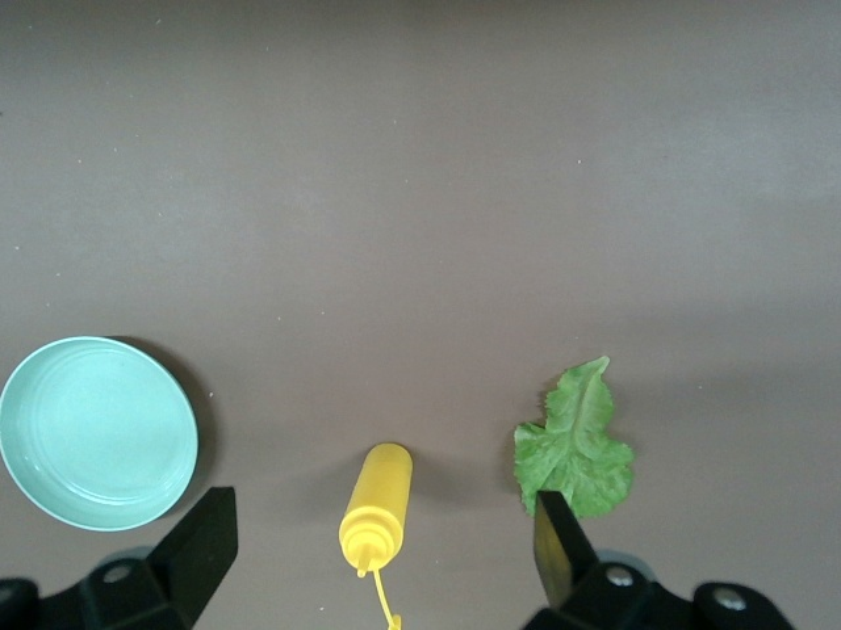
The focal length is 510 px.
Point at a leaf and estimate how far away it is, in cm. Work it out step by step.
Position in the image: (568, 456)
Edges: (515, 458), (606, 434)
Span in the image = sqrt((606 - 515)^2 + (458 - 434)^2) = 94 px
Physical span ≈ 8.9 cm
Depth = focal length * physical span / span in the image = 510 * 8.9 / 94 = 48.3 cm
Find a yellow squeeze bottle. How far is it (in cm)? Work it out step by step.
Position in the image: (375, 515)
Edges: (339, 532), (402, 537)
Span in the image = sqrt((402 - 339)^2 + (537 - 532)^2) = 63 px
Physical span ≈ 4.6 cm
Depth = focal length * physical span / span in the image = 510 * 4.6 / 63 = 37.2 cm
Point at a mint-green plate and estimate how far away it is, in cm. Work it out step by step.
Position in the image: (97, 423)
Edges: (99, 337), (99, 529)
Span in the image = 529 - 337 = 192 px
Physical span ≈ 19.7 cm
Depth = focal length * physical span / span in the image = 510 * 19.7 / 192 = 52.3 cm
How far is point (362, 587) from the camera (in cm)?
53.0
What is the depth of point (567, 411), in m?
0.481
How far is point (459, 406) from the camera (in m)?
0.497
